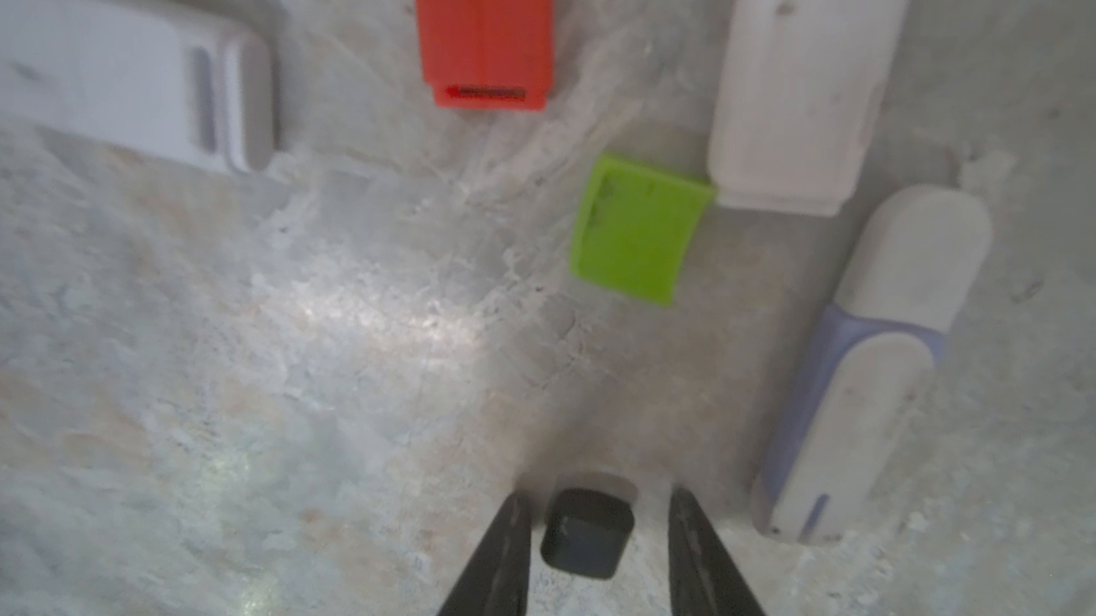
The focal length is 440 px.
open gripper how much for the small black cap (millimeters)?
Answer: about 17 mm
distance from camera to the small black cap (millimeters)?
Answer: about 91 mm
